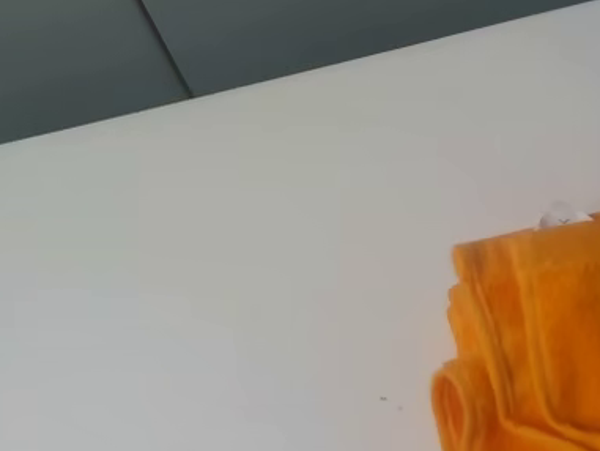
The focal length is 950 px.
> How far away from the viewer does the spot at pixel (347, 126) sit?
497 millimetres.
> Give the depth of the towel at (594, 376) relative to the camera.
375 millimetres.
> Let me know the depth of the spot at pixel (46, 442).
464 millimetres.
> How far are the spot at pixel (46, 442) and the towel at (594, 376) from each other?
258 millimetres.
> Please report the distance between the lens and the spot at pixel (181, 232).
491 millimetres.
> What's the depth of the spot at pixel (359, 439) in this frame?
441 millimetres.
